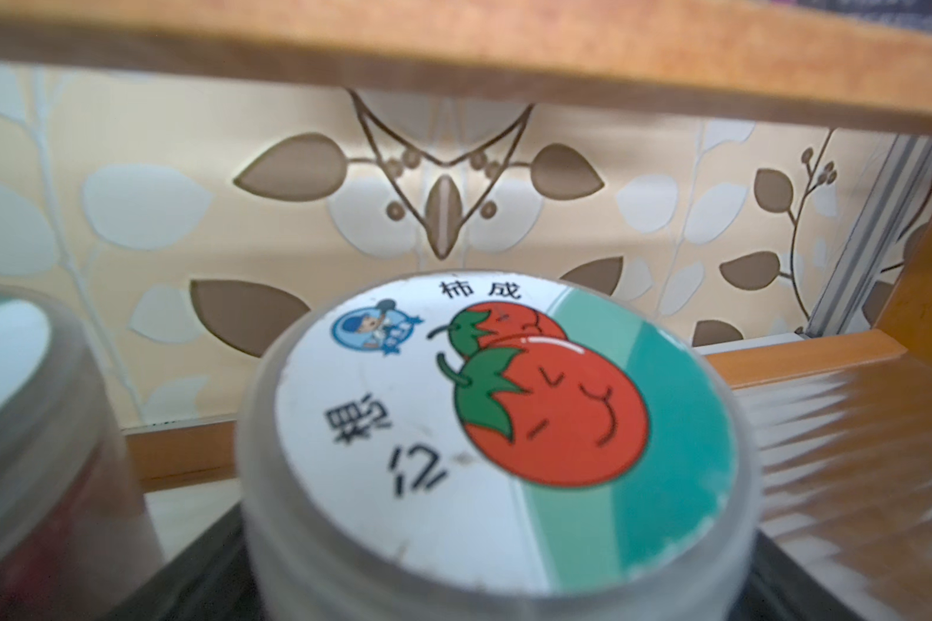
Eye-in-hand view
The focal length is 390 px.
<question>In end-effector terms, how much left/right and up/down until the tool tip points at the jar @ 60,480?</question>
<answer>Left 6.7 centimeters, up 3.2 centimeters.</answer>
<question>Give me the range from the camera to the jar @ 60,480.</question>
<answer>6.2 centimeters.</answer>
